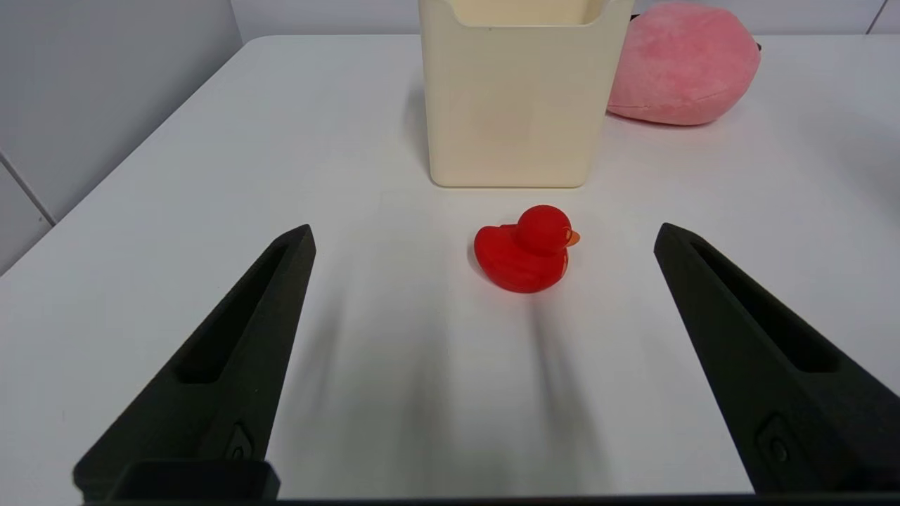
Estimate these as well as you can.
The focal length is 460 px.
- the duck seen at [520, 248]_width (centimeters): 5.3
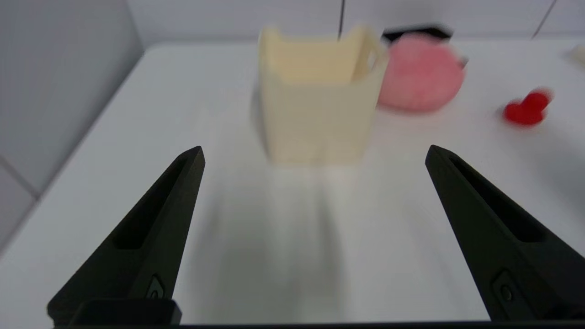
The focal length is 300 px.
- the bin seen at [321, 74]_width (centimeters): 11.0
